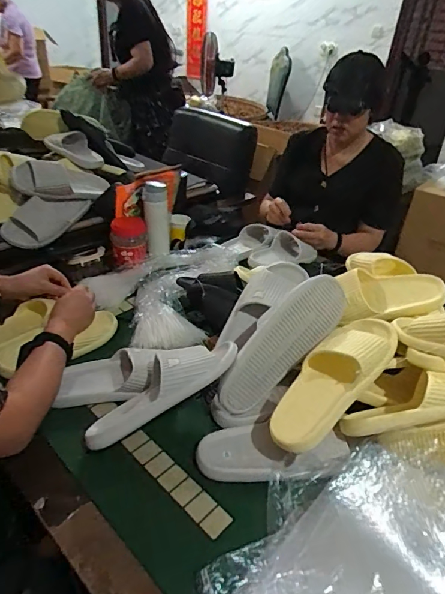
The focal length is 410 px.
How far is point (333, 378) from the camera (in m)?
0.603
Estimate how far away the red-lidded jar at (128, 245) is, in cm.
107.9
